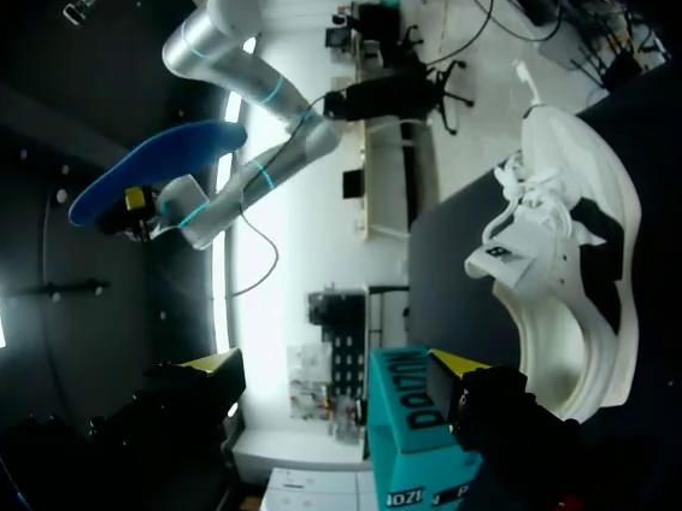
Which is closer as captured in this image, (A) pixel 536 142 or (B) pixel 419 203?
(A) pixel 536 142

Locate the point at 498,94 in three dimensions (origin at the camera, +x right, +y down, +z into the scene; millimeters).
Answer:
(989, -1008, 1131)

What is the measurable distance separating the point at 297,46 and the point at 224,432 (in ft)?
20.451

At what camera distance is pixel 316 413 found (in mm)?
3161

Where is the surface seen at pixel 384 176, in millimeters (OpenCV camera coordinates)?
(578, -1033, 3198)

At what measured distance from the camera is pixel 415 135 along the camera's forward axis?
2.999m

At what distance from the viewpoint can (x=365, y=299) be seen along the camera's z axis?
272.6 centimetres

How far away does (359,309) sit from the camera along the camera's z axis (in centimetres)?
272.8

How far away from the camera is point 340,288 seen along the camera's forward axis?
122.70 inches

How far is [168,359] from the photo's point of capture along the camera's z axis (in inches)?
102.54

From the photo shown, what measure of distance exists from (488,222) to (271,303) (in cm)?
310.0

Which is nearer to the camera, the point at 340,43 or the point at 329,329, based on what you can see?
the point at 329,329

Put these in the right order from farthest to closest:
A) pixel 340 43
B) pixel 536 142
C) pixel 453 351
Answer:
pixel 340 43 → pixel 453 351 → pixel 536 142

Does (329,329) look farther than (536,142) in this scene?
Yes

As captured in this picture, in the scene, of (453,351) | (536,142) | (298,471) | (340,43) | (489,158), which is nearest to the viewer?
(536,142)

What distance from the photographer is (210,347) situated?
2.716 metres

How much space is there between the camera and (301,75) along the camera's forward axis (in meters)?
3.230

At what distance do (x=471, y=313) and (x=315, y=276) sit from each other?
2.784m

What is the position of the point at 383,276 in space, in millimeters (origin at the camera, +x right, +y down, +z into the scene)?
(526, 259, 3098)

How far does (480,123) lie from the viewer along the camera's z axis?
1.437 m

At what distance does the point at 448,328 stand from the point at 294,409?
3.494 m

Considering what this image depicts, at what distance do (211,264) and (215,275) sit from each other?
13.9cm

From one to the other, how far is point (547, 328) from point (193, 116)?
4.147m
